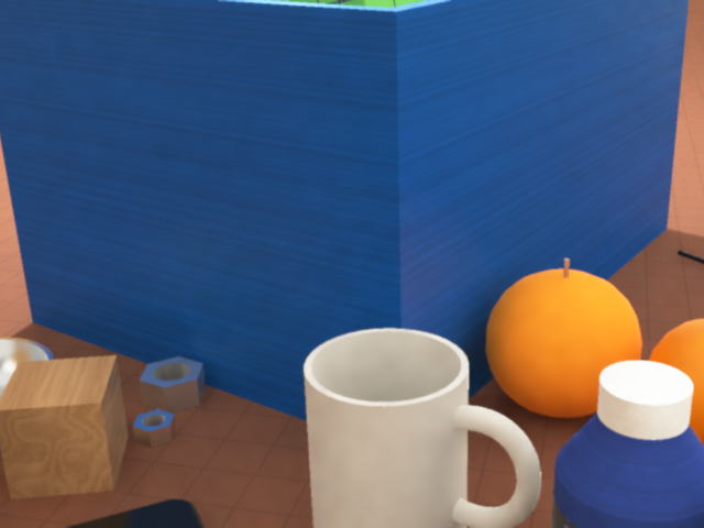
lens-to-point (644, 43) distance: 64.7 cm
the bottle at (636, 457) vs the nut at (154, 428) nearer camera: the bottle
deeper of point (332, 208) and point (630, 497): point (332, 208)
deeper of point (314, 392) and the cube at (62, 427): the cube at (62, 427)
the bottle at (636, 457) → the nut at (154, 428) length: 27.4 cm
